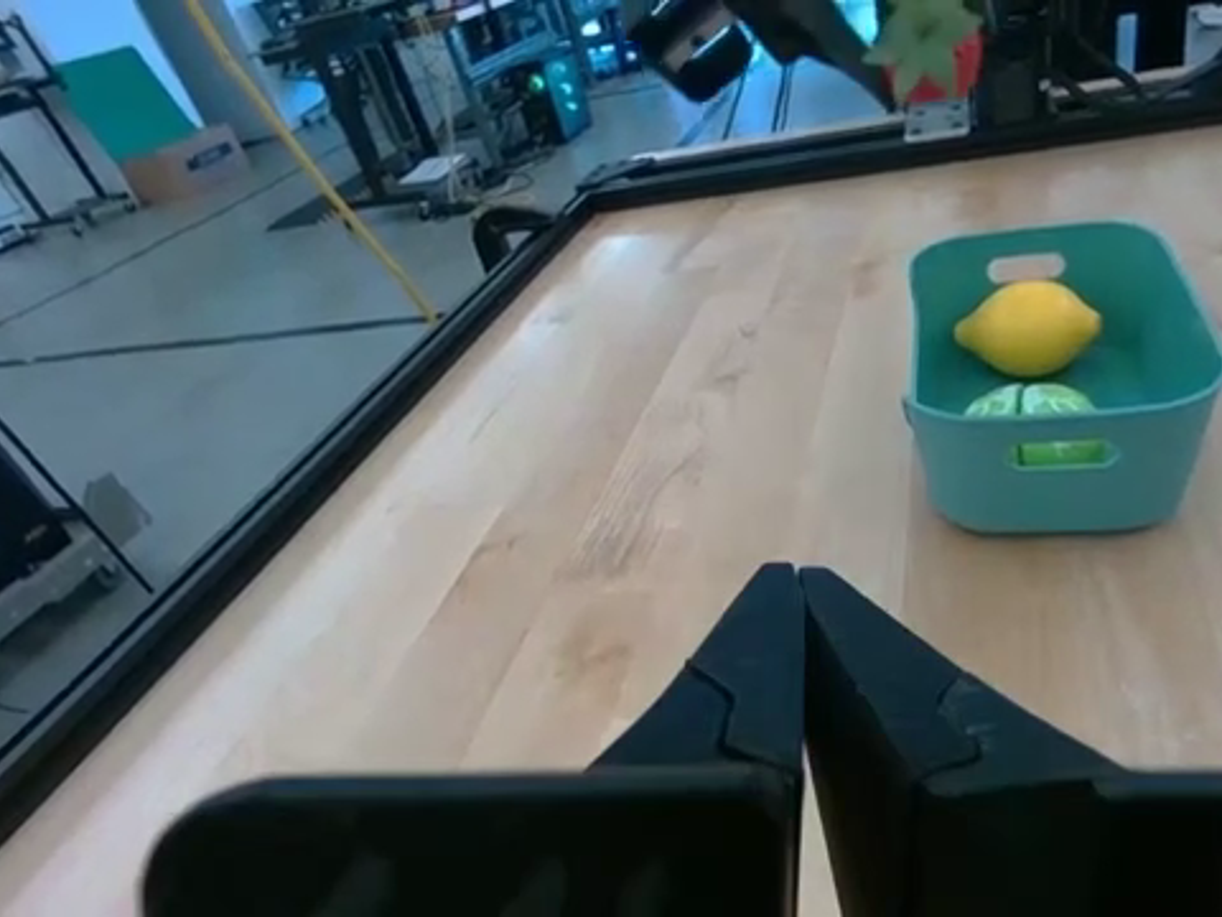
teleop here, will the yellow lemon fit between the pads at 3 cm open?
No.
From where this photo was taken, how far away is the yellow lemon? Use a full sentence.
The yellow lemon has a depth from the camera of 35.0 cm.
